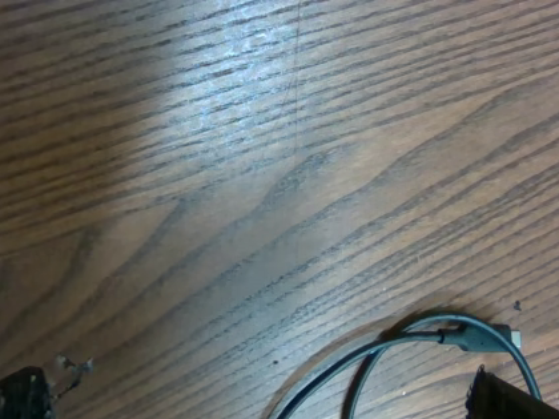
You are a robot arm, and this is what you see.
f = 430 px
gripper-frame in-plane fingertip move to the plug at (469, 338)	Right: 9.4 centimetres and down: 5.5 centimetres
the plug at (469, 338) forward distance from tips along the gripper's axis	8.7 centimetres
